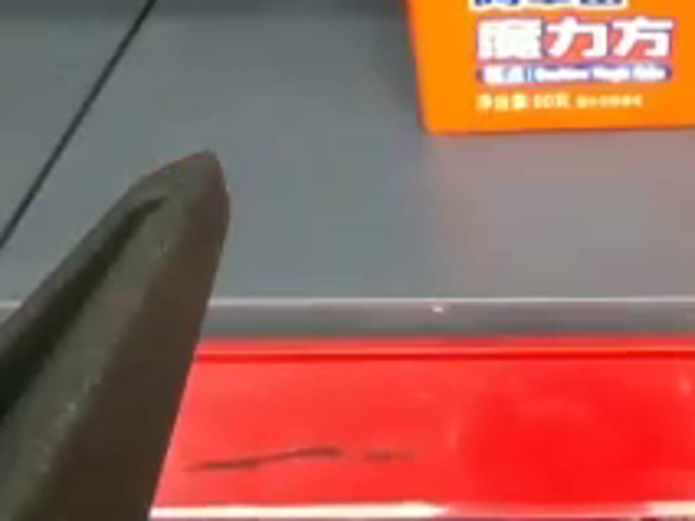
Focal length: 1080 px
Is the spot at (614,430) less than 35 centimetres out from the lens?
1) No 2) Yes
2)
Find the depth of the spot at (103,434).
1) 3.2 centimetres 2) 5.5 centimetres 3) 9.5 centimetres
3)
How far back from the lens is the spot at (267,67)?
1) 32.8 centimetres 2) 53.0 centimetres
1)
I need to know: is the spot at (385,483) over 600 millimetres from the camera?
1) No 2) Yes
1)
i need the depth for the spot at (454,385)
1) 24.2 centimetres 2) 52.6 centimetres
1)
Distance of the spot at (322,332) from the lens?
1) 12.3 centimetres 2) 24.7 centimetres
2)
